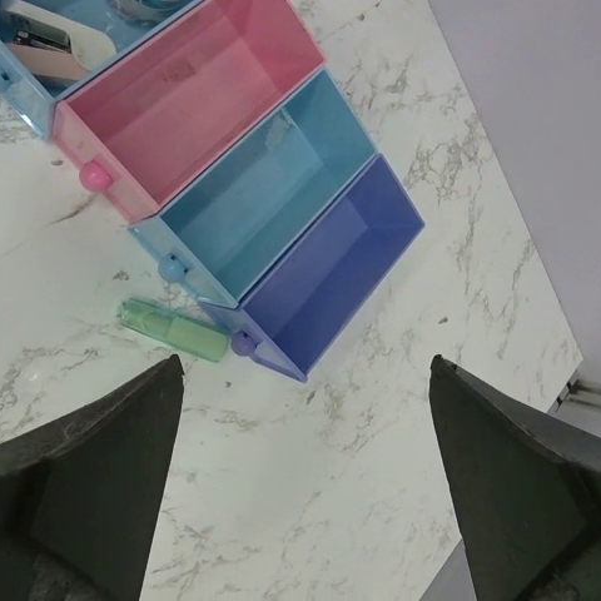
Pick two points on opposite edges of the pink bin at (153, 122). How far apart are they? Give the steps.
Physical size ≈ 18.2 cm
Edge pixels: (81, 177), (300, 20)
Size in the image = √((300 - 81)² + (177 - 20)²) = 269 px
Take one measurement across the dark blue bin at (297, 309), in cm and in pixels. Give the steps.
Physical size ≈ 18.1 cm
Edge pixels: (239, 354), (414, 207)
Size in the image = √((414 - 239)² + (354 - 207)²) = 229 px
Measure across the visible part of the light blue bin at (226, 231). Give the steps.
Physical size ≈ 18.1 cm
Edge pixels: (167, 280), (358, 122)
Size in the image = √((358 - 167)² + (280 - 122)²) = 248 px
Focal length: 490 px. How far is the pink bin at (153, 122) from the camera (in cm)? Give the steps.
Depth = focal length × physical size / size in the image = 490 × 18.2 / 269 = 33.2 cm
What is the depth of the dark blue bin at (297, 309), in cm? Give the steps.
Depth = focal length × physical size / size in the image = 490 × 18.1 / 229 = 38.7 cm
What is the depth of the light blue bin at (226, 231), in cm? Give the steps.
Depth = focal length × physical size / size in the image = 490 × 18.1 / 248 = 35.8 cm
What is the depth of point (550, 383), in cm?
63.0
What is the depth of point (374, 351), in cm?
47.3
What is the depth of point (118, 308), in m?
0.343
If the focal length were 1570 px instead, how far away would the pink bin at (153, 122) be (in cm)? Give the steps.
Depth = focal length × physical size / size in the image = 1570 × 18.2 / 269 = 106.2 cm
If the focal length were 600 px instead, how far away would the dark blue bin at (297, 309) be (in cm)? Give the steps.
Depth = focal length × physical size / size in the image = 600 × 18.1 / 229 = 47.4 cm
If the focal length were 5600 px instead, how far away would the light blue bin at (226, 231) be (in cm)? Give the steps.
Depth = focal length × physical size / size in the image = 5600 × 18.1 / 248 = 408.7 cm
